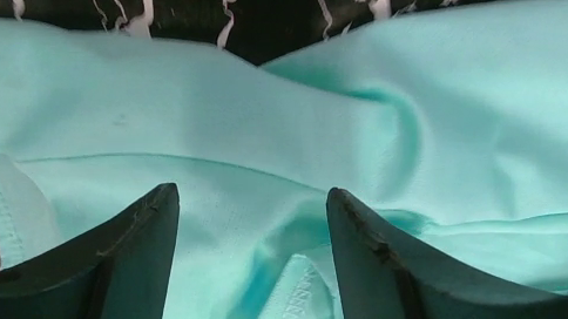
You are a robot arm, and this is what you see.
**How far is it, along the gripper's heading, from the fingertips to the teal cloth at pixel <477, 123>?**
4.8 cm

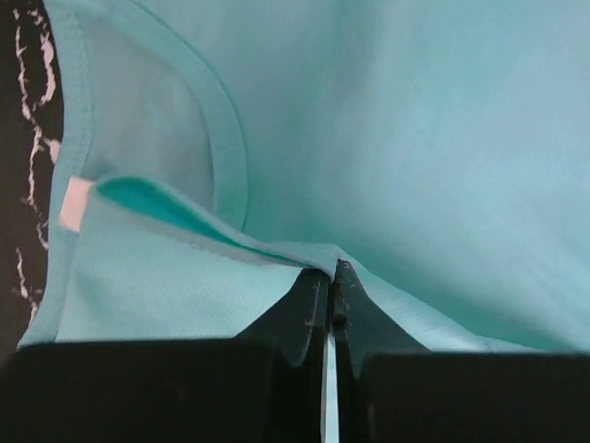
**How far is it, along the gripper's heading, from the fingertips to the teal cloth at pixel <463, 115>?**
7.6 cm

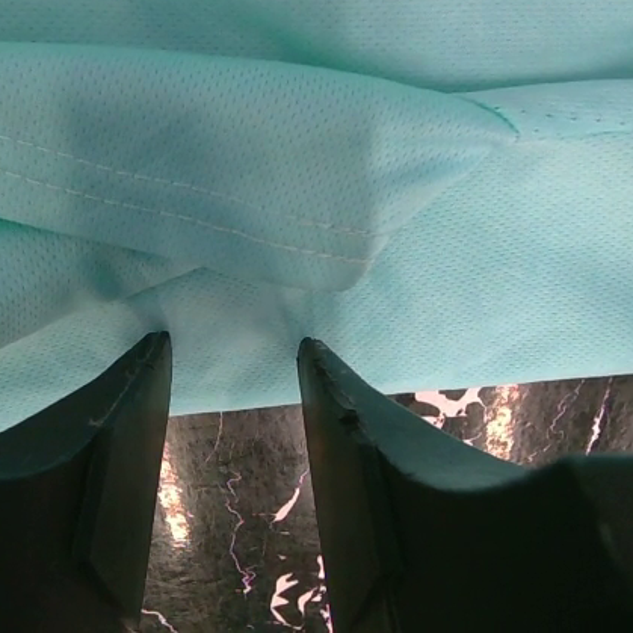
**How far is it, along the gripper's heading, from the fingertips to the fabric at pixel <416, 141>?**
1.2 cm

